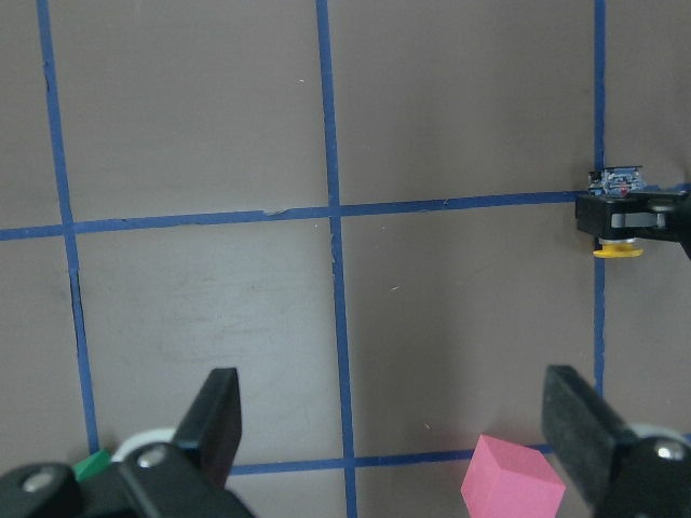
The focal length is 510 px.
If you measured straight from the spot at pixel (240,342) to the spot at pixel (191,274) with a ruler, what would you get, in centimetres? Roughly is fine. 8 centimetres
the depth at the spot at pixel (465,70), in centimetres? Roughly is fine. 44 centimetres
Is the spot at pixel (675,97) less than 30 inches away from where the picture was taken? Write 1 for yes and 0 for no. 1
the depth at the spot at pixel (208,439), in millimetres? 115 millimetres
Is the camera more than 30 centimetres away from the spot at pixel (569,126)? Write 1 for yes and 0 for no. 1
